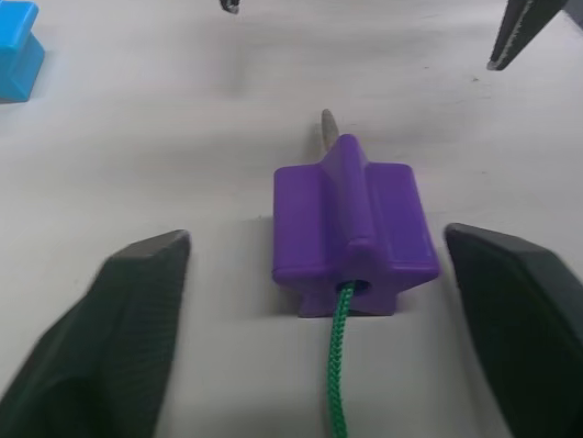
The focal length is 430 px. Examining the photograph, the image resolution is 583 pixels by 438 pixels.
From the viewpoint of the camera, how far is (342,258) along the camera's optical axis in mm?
79

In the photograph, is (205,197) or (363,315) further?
(205,197)

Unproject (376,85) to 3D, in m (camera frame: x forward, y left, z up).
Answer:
(0.149, -0.029, 0.046)

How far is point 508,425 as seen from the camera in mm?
80

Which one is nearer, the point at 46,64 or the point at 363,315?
the point at 363,315

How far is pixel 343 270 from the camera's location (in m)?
0.081

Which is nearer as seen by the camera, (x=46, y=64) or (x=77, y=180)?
(x=77, y=180)

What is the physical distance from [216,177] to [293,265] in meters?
0.051

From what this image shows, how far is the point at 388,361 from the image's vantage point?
0.094 metres

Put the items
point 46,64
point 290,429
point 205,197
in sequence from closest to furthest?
point 290,429 < point 205,197 < point 46,64

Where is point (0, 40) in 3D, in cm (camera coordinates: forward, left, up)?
(13.4, 9.4, 5.8)

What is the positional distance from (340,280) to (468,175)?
6.3 cm

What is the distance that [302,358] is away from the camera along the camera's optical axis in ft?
0.309

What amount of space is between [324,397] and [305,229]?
0.035m

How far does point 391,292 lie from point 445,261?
27 millimetres

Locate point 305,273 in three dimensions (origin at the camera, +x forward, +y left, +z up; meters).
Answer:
(0.082, -0.003, -0.010)

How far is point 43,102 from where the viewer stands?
147 millimetres

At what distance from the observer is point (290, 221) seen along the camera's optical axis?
0.292 ft

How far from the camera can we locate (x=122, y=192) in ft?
0.399

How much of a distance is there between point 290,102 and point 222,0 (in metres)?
0.039

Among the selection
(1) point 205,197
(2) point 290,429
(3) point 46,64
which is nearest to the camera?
(2) point 290,429

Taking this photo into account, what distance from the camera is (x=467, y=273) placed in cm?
9.3
